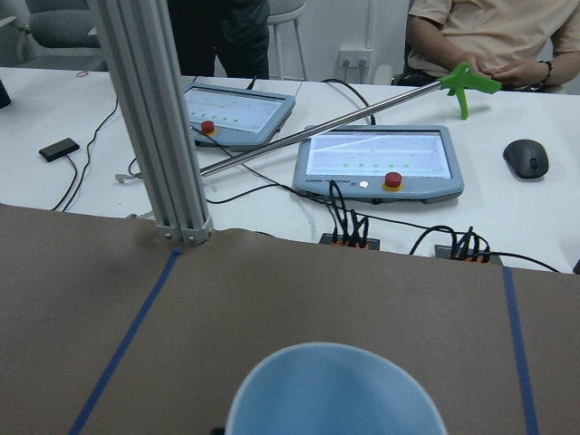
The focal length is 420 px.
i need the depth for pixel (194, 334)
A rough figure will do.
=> About 45 centimetres.
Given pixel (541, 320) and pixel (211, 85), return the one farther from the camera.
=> Pixel (211, 85).
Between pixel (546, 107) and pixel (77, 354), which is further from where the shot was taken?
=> Pixel (546, 107).
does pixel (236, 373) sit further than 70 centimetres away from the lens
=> Nope.
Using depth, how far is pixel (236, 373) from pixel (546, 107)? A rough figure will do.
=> About 95 centimetres.
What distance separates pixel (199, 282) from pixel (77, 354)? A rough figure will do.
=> About 15 centimetres.
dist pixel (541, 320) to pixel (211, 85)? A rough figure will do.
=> About 90 centimetres.
